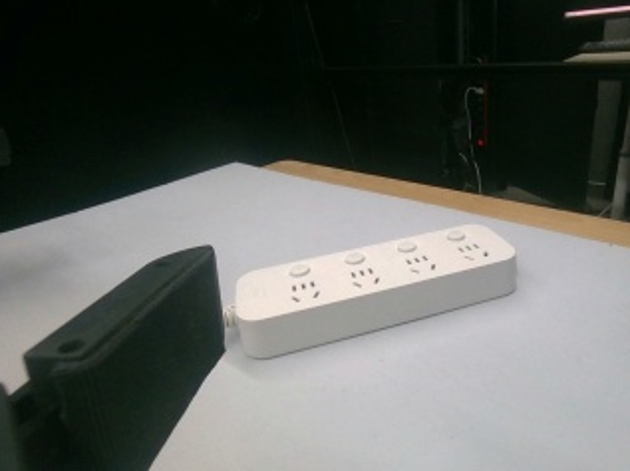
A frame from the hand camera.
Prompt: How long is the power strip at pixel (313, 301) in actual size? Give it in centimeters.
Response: 20.0 cm

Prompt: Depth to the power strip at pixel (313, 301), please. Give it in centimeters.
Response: 28.4 cm

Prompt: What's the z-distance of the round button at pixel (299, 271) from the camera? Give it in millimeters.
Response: 319 mm

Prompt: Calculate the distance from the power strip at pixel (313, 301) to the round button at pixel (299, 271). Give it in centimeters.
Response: 4.1 cm

